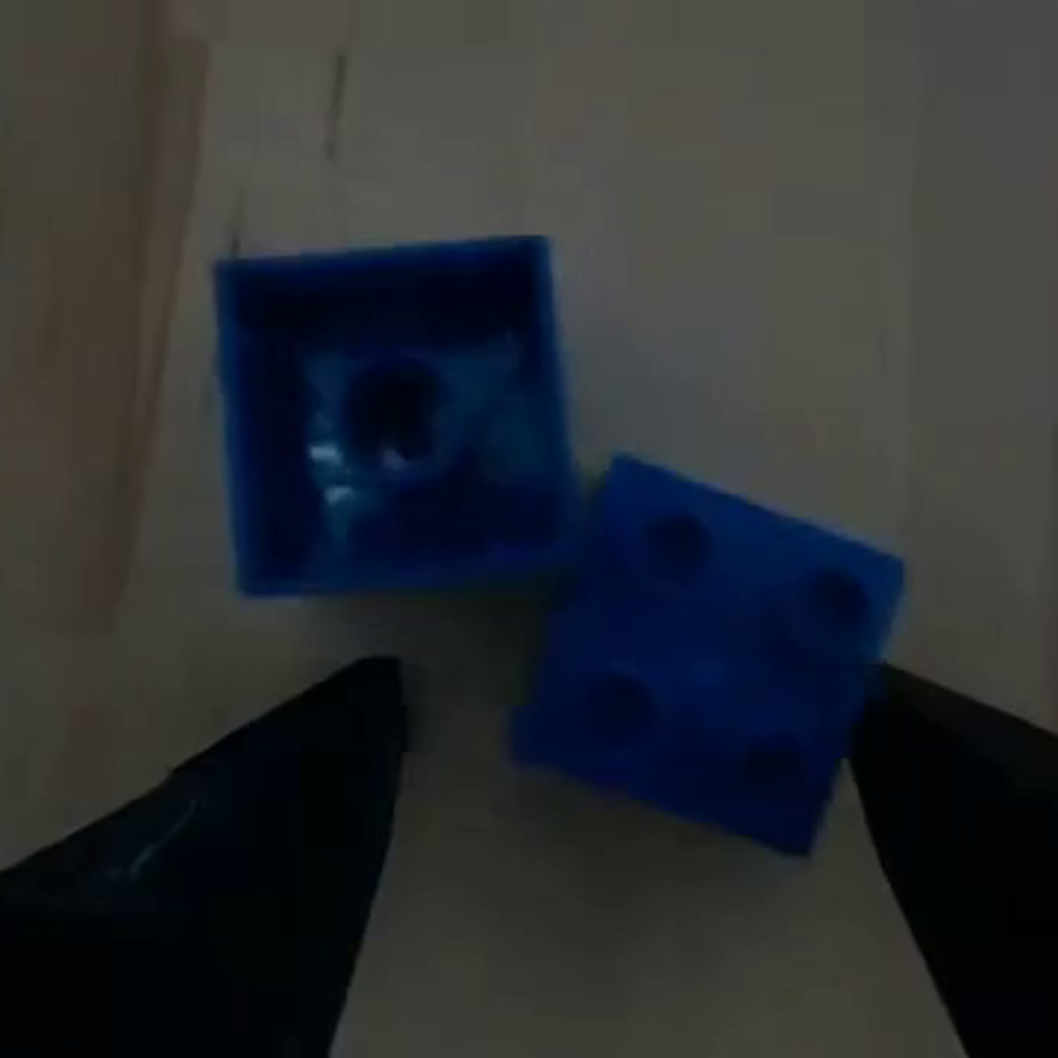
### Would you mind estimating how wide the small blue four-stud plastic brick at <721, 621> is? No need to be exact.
Approximately 30 millimeters.

